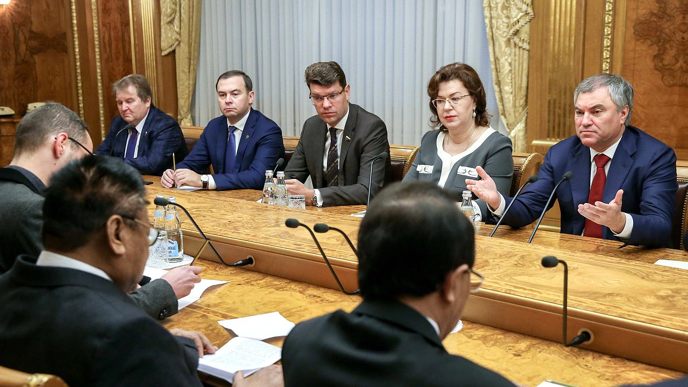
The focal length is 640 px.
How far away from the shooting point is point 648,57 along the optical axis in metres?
4.16

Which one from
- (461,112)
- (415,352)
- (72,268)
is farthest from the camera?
(461,112)

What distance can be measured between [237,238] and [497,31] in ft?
10.4

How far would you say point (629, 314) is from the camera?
4.89 ft

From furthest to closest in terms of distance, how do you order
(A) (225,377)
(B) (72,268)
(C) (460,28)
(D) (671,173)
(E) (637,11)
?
(C) (460,28) → (E) (637,11) → (D) (671,173) → (A) (225,377) → (B) (72,268)

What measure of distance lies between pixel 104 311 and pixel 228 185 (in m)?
2.75

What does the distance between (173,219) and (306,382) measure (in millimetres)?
1689

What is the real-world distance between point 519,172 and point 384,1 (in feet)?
8.52

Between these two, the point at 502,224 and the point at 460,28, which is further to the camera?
the point at 460,28

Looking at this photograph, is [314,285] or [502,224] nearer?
[314,285]

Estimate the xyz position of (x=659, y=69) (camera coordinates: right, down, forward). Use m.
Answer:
(2.04, -0.80, 4.14)

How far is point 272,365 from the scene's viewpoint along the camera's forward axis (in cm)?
143

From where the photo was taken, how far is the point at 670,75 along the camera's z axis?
13.5 ft

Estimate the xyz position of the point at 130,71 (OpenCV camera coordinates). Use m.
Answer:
(-2.36, -1.35, 7.07)

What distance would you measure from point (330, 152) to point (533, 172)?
1.40 meters

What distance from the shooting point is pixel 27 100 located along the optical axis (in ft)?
22.9

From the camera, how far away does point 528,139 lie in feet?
15.3

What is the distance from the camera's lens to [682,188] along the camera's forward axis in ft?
8.98

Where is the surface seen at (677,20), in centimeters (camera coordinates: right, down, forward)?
(210, -109, 403)

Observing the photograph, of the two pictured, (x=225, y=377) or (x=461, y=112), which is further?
(x=461, y=112)

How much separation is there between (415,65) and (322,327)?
4.53 m

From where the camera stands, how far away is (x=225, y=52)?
6.48m

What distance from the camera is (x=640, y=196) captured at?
2.67m
